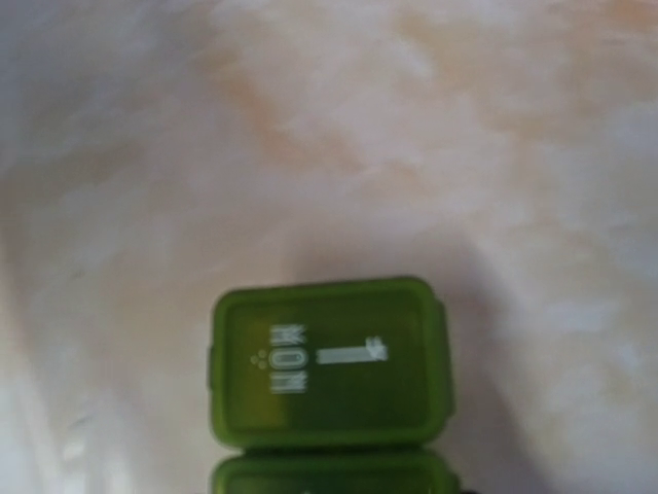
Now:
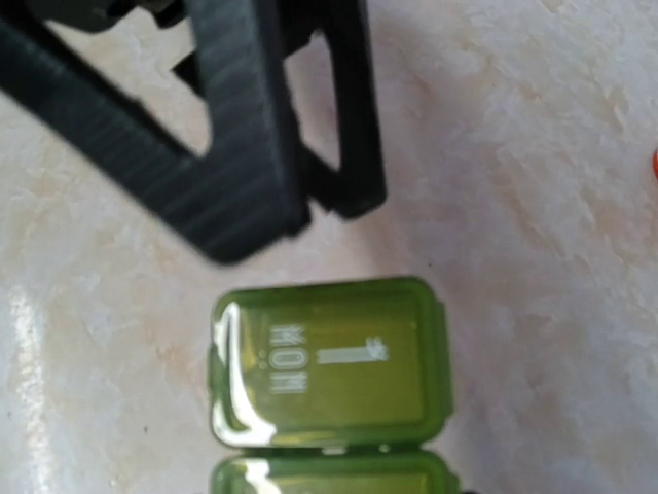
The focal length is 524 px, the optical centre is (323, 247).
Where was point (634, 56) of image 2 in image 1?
out of view
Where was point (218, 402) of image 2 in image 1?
moved
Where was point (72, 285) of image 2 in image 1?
out of view
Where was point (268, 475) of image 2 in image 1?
moved
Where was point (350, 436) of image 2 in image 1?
moved
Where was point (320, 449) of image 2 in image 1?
moved
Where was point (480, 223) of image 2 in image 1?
[176, 158]
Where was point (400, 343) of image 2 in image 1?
moved
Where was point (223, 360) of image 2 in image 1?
moved
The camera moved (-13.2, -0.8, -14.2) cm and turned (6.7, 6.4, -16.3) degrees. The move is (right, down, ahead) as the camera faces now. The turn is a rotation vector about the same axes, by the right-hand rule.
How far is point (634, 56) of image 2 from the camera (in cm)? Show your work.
Match in image 1: out of view, so can't triangulate
Estimated depth ≈ 35.9 cm
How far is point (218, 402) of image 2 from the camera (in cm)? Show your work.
Match in image 1: it moved, so can't triangulate
Estimated depth ≈ 8.7 cm
